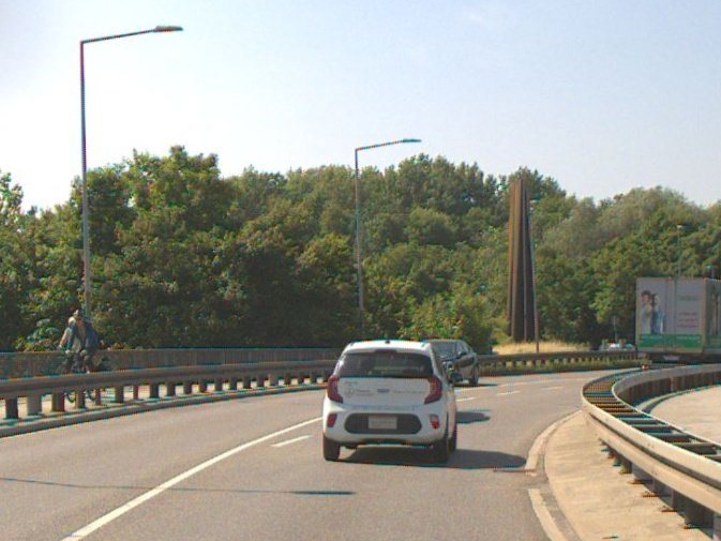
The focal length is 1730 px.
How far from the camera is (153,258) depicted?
6561 centimetres

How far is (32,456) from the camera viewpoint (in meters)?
20.9

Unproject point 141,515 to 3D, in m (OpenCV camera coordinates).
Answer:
(-1.85, 1.98, 14.52)

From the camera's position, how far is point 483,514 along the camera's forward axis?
49.6 ft

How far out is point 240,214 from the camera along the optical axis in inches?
2781

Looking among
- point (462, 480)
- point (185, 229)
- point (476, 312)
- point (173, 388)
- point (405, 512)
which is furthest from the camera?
point (476, 312)

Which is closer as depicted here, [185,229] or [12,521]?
[12,521]

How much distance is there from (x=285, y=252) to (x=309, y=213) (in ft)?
7.28

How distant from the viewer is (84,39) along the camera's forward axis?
143ft

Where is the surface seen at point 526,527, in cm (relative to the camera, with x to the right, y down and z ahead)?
(134, 198, 1404)

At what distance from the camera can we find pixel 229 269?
66.3 m

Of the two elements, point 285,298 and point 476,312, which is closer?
point 285,298

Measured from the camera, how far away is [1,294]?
72.0 meters

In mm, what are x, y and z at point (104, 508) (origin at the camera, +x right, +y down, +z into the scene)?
(-2249, 1987, 15046)

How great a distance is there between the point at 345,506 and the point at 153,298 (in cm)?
5083

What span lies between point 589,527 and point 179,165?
5727 centimetres

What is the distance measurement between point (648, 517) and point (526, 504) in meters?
2.29

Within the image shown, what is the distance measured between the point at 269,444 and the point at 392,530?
1086cm

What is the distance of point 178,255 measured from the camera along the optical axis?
65.9 meters

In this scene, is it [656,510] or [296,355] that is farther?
[296,355]

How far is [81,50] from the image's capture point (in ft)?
143

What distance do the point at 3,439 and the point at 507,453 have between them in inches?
277

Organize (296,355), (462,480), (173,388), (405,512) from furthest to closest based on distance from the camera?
(296,355) > (173,388) > (462,480) > (405,512)
